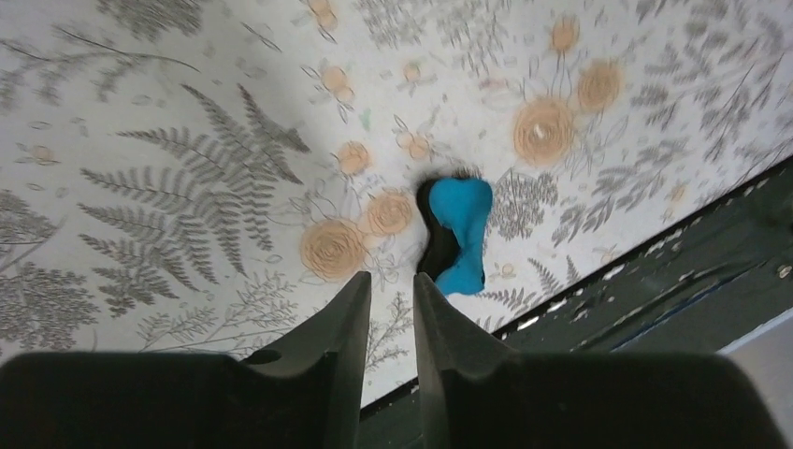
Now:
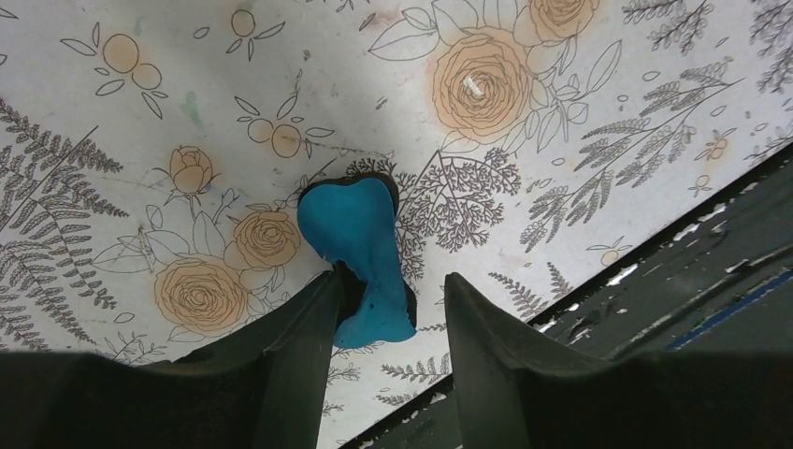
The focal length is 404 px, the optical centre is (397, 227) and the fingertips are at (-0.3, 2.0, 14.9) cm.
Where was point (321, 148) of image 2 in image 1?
[439, 156]
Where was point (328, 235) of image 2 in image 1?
[443, 211]
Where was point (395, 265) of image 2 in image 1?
[481, 237]
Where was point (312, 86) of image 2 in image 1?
[443, 117]
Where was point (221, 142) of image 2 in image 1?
[378, 143]
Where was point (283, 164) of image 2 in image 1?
[413, 163]
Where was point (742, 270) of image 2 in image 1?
[689, 279]
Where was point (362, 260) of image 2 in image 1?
[460, 232]
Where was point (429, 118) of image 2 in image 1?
[509, 147]
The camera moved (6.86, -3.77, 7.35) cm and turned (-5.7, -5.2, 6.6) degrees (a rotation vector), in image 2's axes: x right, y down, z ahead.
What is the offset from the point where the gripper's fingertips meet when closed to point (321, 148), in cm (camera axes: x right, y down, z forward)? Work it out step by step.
Same point in image 1: (439, 156)
Lens distortion: small
Corrected for the turn = (439, 156) rotated by (5.7, 5.2, -6.6) degrees = (467, 106)
Parallax in x = 467 - 321 = 146 px
Pixels from centre = 467 - 397 = 70 px
Depth = (focal length * move right - pixels from centre * move ahead) / parallax = (404 * 6.86 - 70 * 7.35) / 146 = (2771.44 - 514.5) / 146 = 2256.94 / 146 = 15.5 cm
Right of the camera = (x - centre x) * depth / focal length = (321 - 397) * 15.5 / 404 = -2.9 cm
Down from the camera = (y - centre y) * depth / focal length = (148 - 227) * 15.5 / 404 = -3.0 cm
Offset = (right, down, depth) - fingertips = (-2.9, -3.0, 15.5) - (-0.3, 2.0, 14.9) = (-2.6, -5.0, 0.6) cm
Between the fingers? no
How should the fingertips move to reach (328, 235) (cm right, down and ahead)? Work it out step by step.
Same point in image 1: (443, 211)
Lens distortion: small
Corrected for the turn = (443, 211) rotated by (5.7, 5.2, -6.6) degrees = (477, 163)
Parallax in x = 477 - 328 = 149 px
Pixels from centre = 477 - 397 = 80 px
Depth = (focal length * move right - pixels from centre * move ahead) / parallax = (404 * 6.86 - 80 * 7.35) / 149 = (2771.44 - 588) / 149 = 2183.44 / 149 = 14.7 cm
Right of the camera = (x - centre x) * depth / focal length = (328 - 397) * 14.7 / 404 = -2.5 cm
Down from the camera = (y - centre y) * depth / focal length = (235 - 227) * 14.7 / 404 = 0.3 cm
Offset = (right, down, depth) - fingertips = (-2.5, 0.3, 14.7) - (-0.3, 2.0, 14.9) = (-2.2, -1.7, -0.2) cm
Between the fingers? maybe
